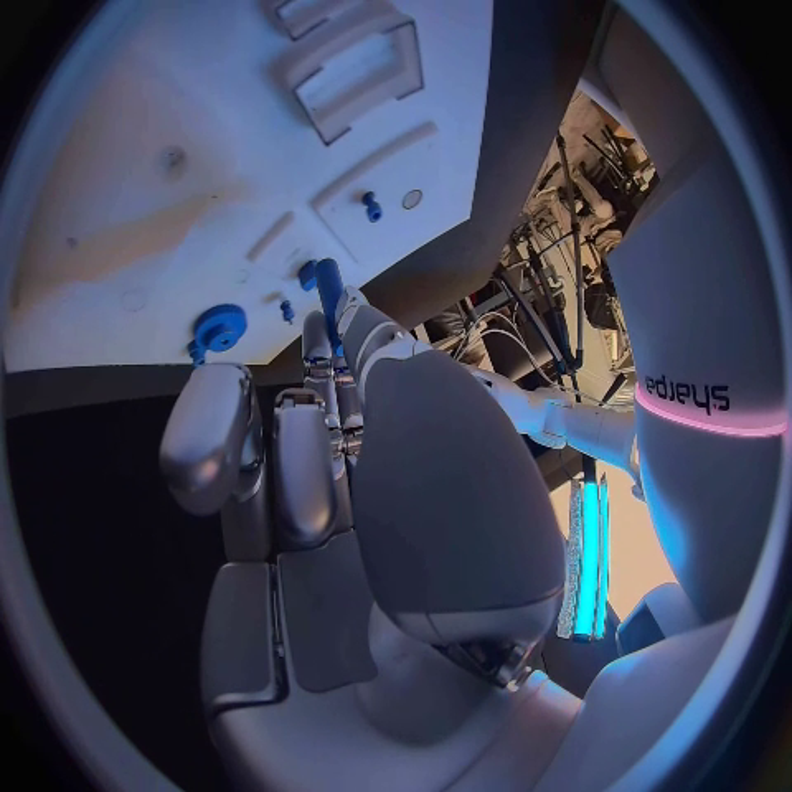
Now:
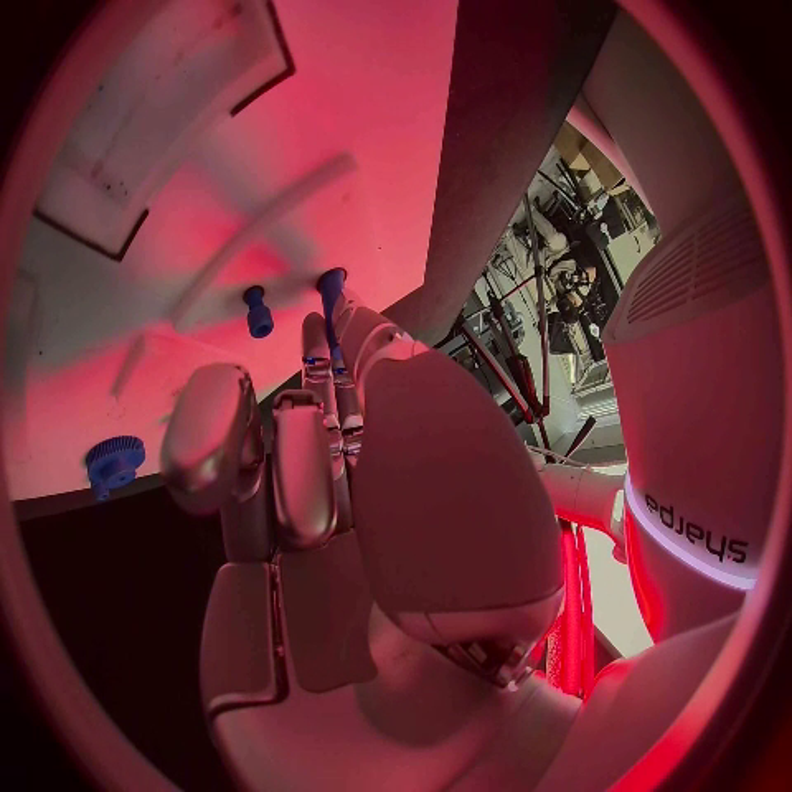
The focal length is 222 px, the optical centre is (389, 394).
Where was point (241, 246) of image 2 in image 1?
[370, 166]
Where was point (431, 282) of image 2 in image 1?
[475, 219]
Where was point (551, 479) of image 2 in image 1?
[578, 417]
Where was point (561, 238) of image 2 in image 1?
[607, 206]
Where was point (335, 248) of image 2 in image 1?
[417, 178]
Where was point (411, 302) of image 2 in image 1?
[460, 235]
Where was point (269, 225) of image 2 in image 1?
[387, 157]
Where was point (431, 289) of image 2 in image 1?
[475, 226]
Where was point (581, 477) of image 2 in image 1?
[605, 415]
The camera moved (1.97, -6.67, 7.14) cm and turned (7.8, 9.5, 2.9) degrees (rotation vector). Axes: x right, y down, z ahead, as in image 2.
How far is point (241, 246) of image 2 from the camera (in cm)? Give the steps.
Same point in image 1: (370, 166)
Lens distortion: too large to triangulate
Estimated depth ~ 7.6 cm
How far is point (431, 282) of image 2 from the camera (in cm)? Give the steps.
Same point in image 1: (475, 219)
Lens distortion: too large to triangulate
Estimated depth ~ 25.6 cm
